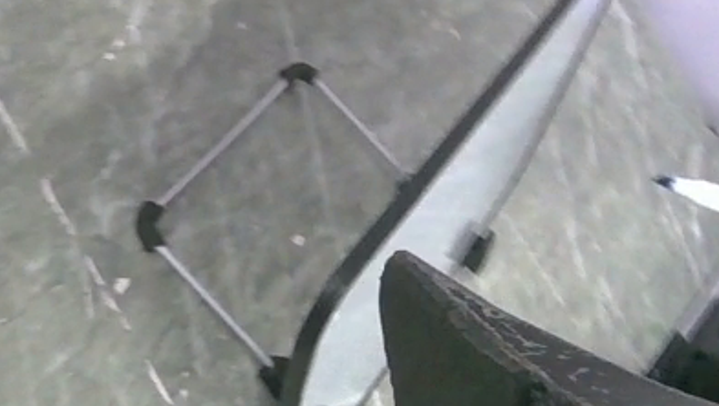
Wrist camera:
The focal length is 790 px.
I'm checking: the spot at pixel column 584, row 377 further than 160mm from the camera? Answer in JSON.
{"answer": false}

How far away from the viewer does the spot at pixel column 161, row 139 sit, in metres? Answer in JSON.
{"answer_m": 0.406}

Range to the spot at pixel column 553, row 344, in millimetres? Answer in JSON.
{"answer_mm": 107}

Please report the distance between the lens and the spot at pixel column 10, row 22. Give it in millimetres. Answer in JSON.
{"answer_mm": 365}

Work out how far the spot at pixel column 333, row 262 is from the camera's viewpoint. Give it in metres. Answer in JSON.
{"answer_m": 0.460}

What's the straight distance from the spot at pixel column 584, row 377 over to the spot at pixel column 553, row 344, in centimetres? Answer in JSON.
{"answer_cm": 1.2}

